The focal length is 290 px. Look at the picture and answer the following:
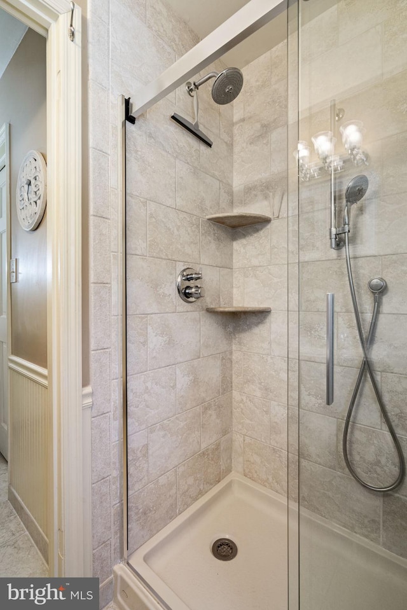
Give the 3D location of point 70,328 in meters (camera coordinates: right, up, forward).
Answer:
(-0.45, -0.08, 0.97)

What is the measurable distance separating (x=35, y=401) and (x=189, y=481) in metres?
0.85

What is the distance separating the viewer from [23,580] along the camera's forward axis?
113 cm

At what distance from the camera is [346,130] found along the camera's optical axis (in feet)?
3.09

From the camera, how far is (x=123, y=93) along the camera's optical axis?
113 cm

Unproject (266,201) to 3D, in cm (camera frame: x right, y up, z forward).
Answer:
(35, 57, 158)

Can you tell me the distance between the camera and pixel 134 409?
1.17 m

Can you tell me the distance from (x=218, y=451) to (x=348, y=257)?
4.14ft

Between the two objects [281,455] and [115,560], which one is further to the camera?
[281,455]

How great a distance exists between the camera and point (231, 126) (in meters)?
1.71

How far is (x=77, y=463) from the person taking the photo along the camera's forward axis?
3.21 ft

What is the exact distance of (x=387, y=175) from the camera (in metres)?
0.89

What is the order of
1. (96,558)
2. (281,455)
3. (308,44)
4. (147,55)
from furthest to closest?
1. (281,455)
2. (147,55)
3. (96,558)
4. (308,44)

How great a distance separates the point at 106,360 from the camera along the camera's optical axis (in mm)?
1074

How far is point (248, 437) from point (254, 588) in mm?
652

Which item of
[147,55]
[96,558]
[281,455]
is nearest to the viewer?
[96,558]

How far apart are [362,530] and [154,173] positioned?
1492 millimetres

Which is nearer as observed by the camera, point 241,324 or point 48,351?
point 48,351

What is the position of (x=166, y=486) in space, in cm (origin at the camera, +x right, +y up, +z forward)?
(-17, -83, 130)

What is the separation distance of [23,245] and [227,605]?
1.81 m

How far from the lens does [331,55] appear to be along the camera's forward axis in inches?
36.2

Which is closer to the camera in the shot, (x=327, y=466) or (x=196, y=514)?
(x=327, y=466)

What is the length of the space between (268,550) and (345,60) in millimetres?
1908
